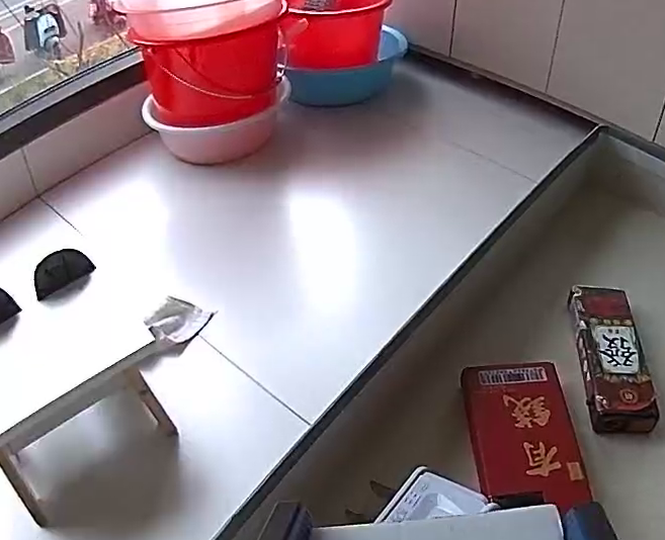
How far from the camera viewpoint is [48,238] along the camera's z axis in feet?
3.91

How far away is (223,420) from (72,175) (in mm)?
804

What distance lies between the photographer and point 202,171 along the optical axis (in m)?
1.32

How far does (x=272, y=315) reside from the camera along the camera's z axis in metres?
1.00

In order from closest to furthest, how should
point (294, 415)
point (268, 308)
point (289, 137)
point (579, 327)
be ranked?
point (579, 327), point (294, 415), point (268, 308), point (289, 137)

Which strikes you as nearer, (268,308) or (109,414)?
(109,414)

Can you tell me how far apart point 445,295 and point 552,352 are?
0.176 ft

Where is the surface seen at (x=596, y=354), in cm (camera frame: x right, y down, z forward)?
(9.6, 3.0, 21.1)

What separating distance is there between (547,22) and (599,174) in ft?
3.85

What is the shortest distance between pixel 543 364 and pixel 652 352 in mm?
57

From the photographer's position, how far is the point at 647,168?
0.943 feet

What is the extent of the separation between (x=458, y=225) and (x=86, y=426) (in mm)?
741

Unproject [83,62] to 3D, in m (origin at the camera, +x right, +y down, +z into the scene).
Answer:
(-0.606, -0.508, 1.356)

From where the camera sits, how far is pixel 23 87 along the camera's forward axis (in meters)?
1.27

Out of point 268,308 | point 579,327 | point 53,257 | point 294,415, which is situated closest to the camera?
point 579,327

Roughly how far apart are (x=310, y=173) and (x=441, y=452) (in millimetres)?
1135

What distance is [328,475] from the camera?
0.18 meters

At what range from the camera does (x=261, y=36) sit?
3.945ft

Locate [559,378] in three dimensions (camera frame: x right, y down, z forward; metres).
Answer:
(0.078, 0.037, 0.203)

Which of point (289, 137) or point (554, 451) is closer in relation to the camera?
point (554, 451)

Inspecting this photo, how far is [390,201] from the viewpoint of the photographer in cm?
121.5

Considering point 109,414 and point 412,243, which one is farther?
point 412,243

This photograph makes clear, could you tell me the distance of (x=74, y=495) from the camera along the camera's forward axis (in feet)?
2.54
